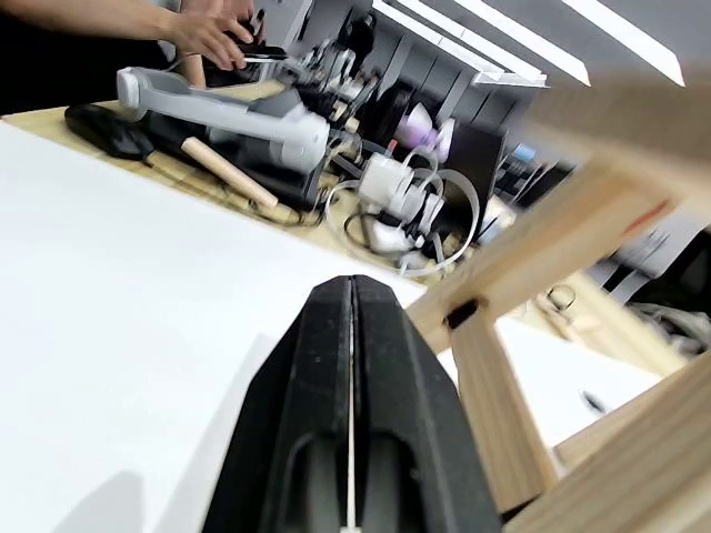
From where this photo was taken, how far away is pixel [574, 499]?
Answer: It's about 8.9 cm away.
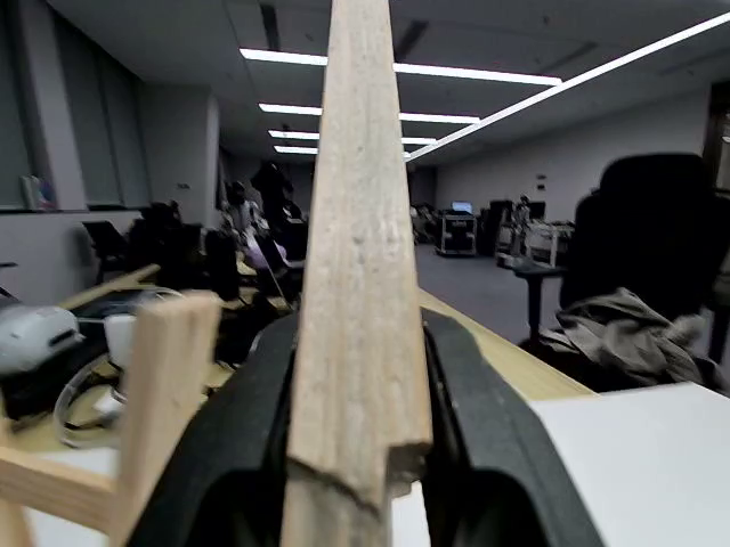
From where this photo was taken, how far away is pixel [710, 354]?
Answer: It's about 105.0 cm away.
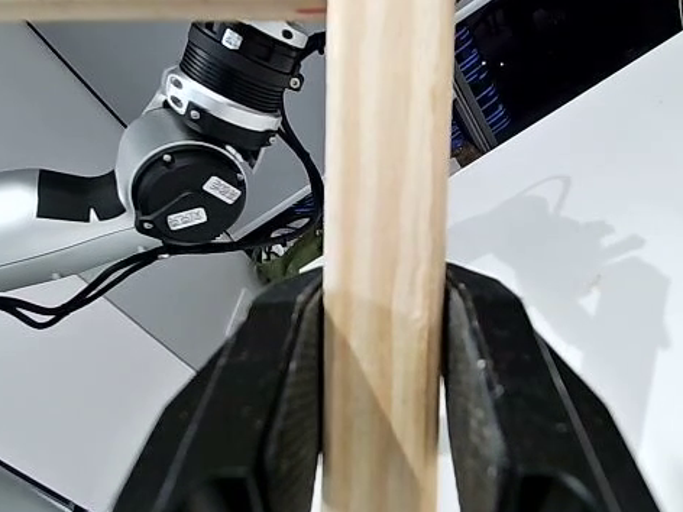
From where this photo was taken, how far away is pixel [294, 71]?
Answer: It's about 27.7 cm away.
